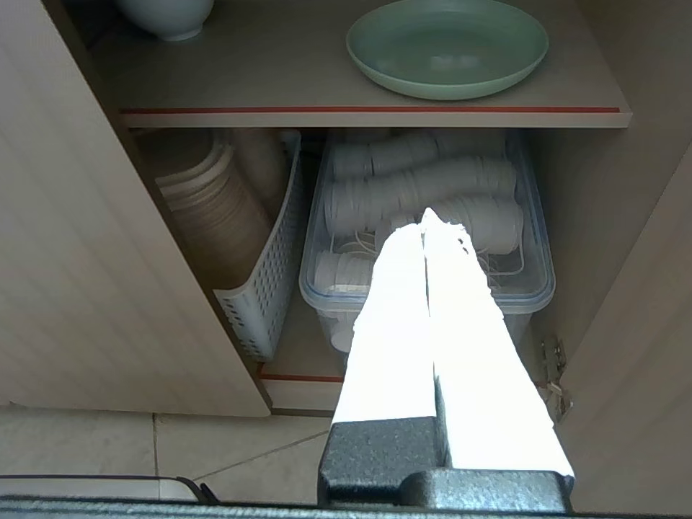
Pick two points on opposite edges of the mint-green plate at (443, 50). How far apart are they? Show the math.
Real size ≈ 20.1 cm
Endpoints: (348, 50), (546, 50)
Size in pixels = 546 - 348 = 198 px
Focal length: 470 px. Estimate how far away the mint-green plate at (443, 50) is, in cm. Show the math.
Distance = focal length × real size / size in pixels = 470 × 20.1 / 198 = 47.7 cm
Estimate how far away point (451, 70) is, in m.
0.490
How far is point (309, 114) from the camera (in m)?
0.436
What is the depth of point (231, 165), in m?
0.583
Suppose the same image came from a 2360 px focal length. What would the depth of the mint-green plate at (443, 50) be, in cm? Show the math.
Distance = focal length × real size / size in pixels = 2360 × 20.1 / 198 = 239.6 cm
